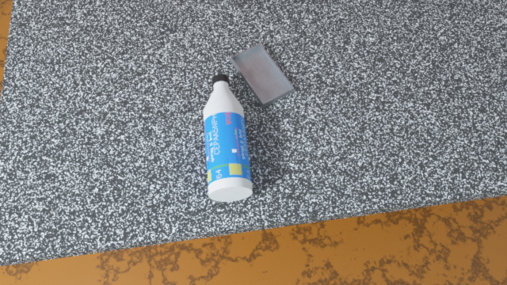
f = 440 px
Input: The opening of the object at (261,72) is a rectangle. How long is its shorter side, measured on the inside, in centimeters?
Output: 6 centimetres
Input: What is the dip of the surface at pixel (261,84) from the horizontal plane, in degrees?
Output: 0°
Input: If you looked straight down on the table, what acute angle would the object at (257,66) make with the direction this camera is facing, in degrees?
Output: 31°
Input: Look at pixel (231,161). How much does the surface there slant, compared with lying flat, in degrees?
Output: 11°
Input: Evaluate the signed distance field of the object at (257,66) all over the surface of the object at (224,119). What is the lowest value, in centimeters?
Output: 4 centimetres
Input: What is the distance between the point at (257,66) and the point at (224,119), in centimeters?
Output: 17 centimetres
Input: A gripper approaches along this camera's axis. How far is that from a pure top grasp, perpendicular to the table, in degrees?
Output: 26°
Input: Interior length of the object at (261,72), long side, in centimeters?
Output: 11 centimetres
